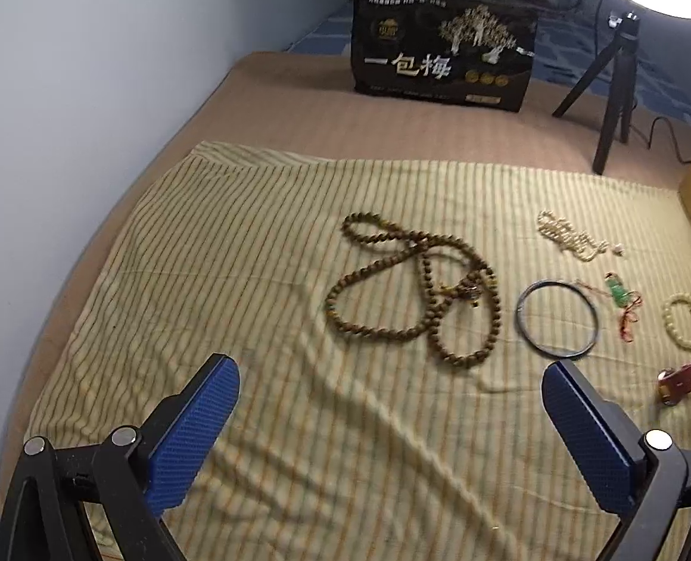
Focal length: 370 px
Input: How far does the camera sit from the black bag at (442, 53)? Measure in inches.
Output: 15.3
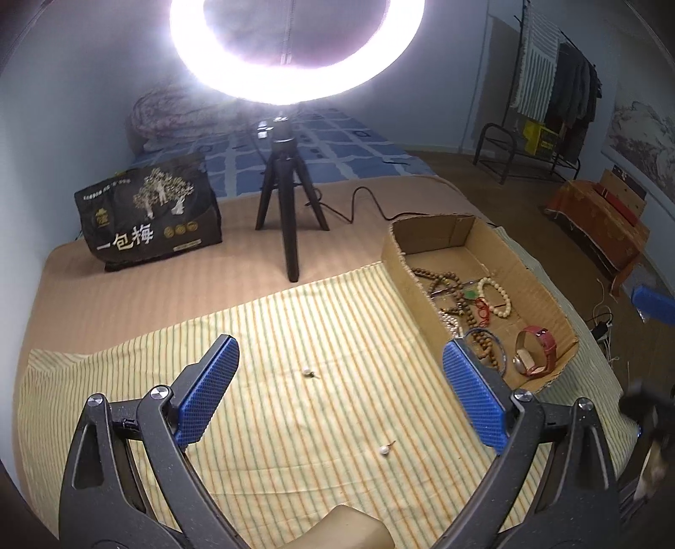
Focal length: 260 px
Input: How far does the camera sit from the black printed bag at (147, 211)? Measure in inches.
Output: 11.8
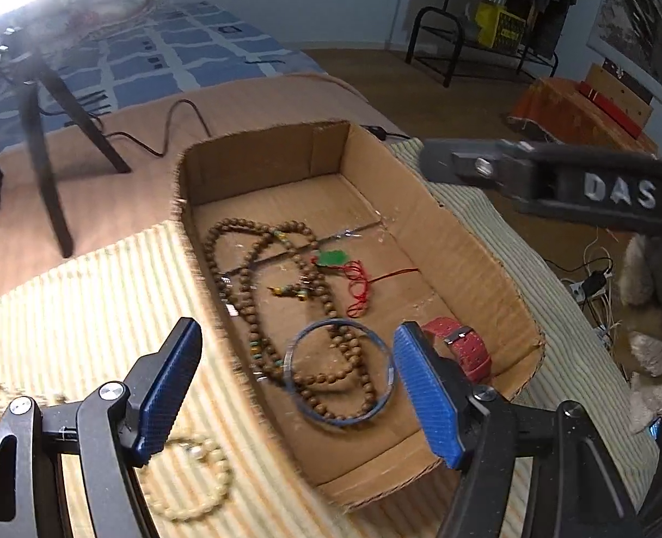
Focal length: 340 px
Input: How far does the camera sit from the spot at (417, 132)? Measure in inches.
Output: 44.6
